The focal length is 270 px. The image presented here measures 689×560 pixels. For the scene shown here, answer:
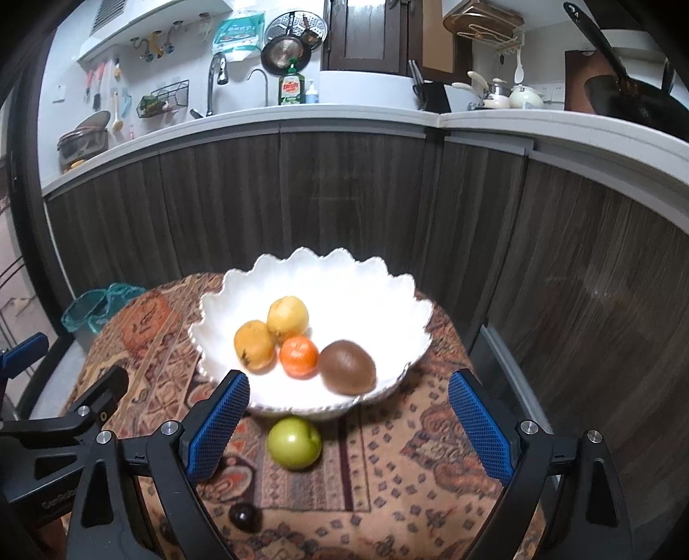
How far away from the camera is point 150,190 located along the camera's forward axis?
0.632 metres

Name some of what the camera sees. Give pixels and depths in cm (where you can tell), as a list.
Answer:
- green apple (294,442): 19.2 cm
- dark plum (244,517)
- white scalloped bowl (387,297): 36.8 cm

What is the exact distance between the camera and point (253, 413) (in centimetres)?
25.3

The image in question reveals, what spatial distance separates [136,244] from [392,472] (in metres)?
1.029

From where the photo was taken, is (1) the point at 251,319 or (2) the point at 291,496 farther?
(1) the point at 251,319

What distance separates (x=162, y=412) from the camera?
230mm

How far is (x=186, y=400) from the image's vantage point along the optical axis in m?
0.251

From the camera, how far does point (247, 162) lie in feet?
2.079

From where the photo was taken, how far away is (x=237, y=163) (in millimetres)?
631

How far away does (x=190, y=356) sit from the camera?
1.009 ft

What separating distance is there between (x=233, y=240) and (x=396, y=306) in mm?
620

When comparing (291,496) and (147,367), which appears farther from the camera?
(147,367)

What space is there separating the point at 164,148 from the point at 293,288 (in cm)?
66.0

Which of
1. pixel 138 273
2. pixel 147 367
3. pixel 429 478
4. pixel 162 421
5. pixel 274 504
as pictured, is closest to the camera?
pixel 274 504

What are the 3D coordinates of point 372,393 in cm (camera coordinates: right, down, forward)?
(2.0, 8.2, 21.3)

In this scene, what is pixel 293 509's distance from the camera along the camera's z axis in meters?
0.170

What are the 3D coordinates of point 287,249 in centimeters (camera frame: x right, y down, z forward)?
(-18.8, -14.5, 79.4)

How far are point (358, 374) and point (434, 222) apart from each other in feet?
2.005
